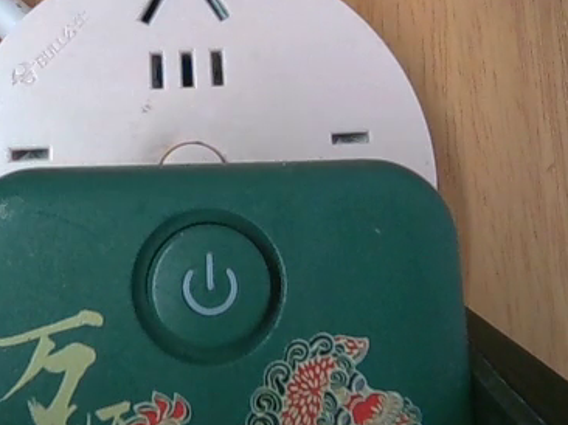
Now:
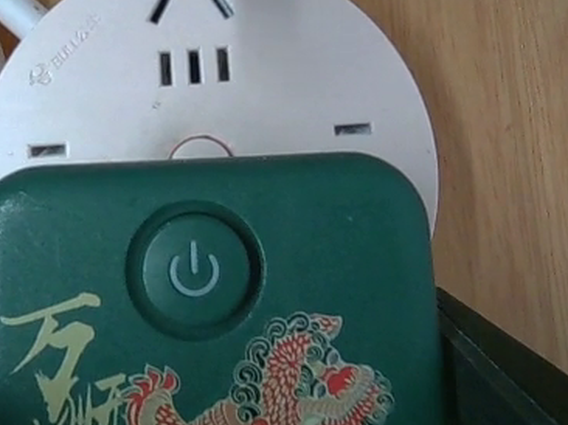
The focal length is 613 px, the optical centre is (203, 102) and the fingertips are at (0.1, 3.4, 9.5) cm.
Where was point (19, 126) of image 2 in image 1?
[0, 128]
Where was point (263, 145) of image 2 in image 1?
[258, 152]
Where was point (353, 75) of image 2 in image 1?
[352, 81]
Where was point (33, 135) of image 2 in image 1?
[14, 138]
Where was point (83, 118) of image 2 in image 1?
[68, 121]
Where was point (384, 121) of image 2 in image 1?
[381, 130]
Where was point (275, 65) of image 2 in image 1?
[272, 70]
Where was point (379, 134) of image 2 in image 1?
[376, 143]
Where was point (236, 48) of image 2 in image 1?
[231, 52]
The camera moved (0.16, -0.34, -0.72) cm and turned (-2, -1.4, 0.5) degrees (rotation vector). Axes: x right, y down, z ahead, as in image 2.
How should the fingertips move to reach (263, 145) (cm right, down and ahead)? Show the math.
Match in image 1: (258, 152)
Lens distortion: small
Without the rotation = (258, 152) rotated by (2, 1.4, -0.5) degrees = (273, 130)
Disparity in y = 130 - 145 = -15 px
Pixels from centre = 130 - 102 = 28 px
Depth = (focal length * move down - pixels from centre * move ahead) / disparity = (613 * (-0.34) - 28 * (-0.72)) / (-15) = (-208.42 - (-20.16)) / (-15) = -188.26 / (-15) = 12.6 cm
Right of the camera = (x - centre x) * depth / focal length = (263 - 203) * 12.6 / 613 = 1.2 cm
Down from the camera = (y - centre y) * depth / focal length = (145 - 102) * 12.6 / 613 = 0.9 cm
Offset = (right, down, depth) - fingertips = (1.2, 0.9, 12.6) - (0.1, 3.4, 9.5) = (1.1, -2.5, 3.1) cm
Between the fingers? no
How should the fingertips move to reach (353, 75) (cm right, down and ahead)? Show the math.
Match in image 1: (352, 81)
Lens distortion: small
Without the rotation = (352, 81) rotated by (2, 1.4, -0.5) degrees = (368, 58)
Disparity in y = 58 - 75 = -17 px
Pixels from centre = 58 - 102 = -44 px
Depth = (focal length * move down - pixels from centre * move ahead) / disparity = (613 * (-0.34) - (-44) * (-0.72)) / (-17) = (-208.42 - 31.68) / (-17) = -240.1 / (-17) = 14.1 cm
Right of the camera = (x - centre x) * depth / focal length = (353 - 203) * 14.1 / 613 = 3.5 cm
Down from the camera = (y - centre y) * depth / focal length = (75 - 102) * 14.1 / 613 = -0.6 cm
Offset = (right, down, depth) - fingertips = (3.5, -0.6, 14.1) - (0.1, 3.4, 9.5) = (3.4, -4.0, 4.6) cm
Between the fingers? no
